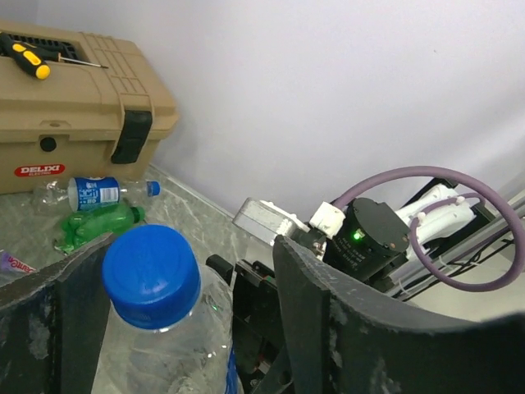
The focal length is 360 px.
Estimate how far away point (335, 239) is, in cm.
29.3
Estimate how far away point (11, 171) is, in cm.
55.8
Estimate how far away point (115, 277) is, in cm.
10.7
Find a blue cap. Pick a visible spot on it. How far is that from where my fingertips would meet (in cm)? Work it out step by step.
Where the fingertips would meet: at (196, 240), depth ≈ 14.9 cm
Blue cap: at (149, 264), depth ≈ 10.9 cm
Forward = object depth - fingertip depth = 10.9 - 14.9 = -4.0 cm
Right of the fingertips ≈ -1.3 cm
Down from the fingertips ≈ 0.3 cm
Distance = √(forward² + right² + down²) = √((-4.0)² + (-1.3)² + 0.3²) = 4.2 cm
